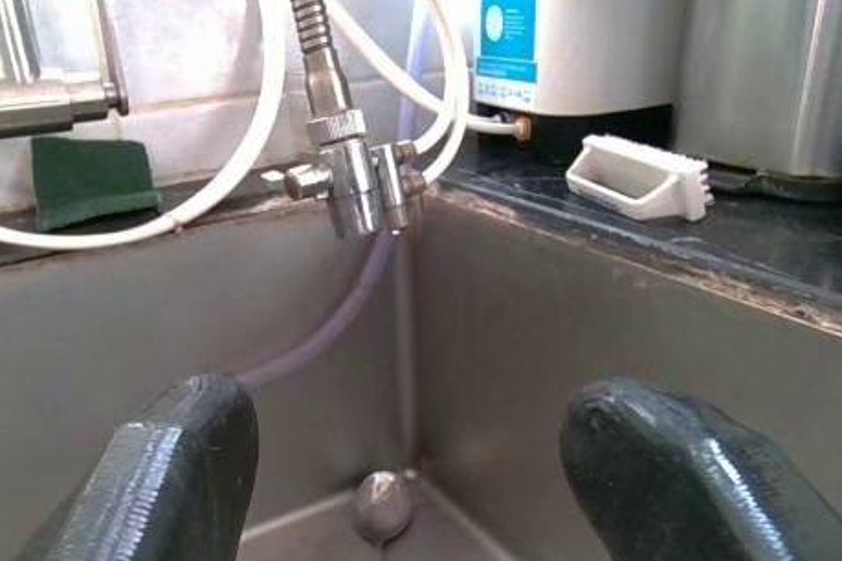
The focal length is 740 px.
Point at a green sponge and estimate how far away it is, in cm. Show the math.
Location: (88, 180)
Edge pixels: (33, 185), (148, 174)
Apparent size = sqrt((148 - 33)^2 + (185 - 174)^2) = 116 px
Real size: about 6.0 cm
Depth = focal length * real size / apparent size = 740 * 6.0 / 116 = 38.3 cm
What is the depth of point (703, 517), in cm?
7.1
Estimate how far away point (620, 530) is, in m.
0.09
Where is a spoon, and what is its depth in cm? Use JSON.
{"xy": [382, 505], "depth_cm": 48.7}
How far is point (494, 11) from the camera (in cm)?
43.6
